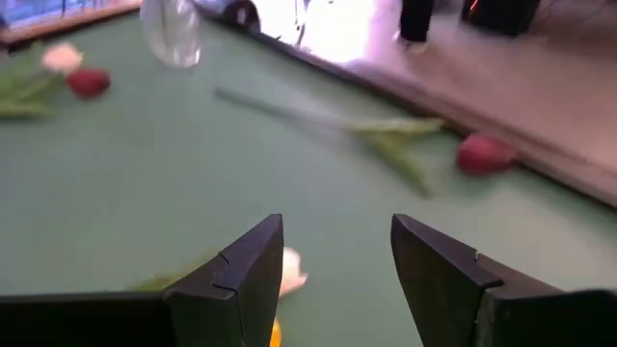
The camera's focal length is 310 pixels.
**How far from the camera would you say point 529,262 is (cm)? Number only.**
22.6

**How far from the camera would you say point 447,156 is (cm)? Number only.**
30.1

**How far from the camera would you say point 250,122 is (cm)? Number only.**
34.8

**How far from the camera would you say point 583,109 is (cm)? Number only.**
174.0

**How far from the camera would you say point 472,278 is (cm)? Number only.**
6.3

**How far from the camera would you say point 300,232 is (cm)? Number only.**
25.0

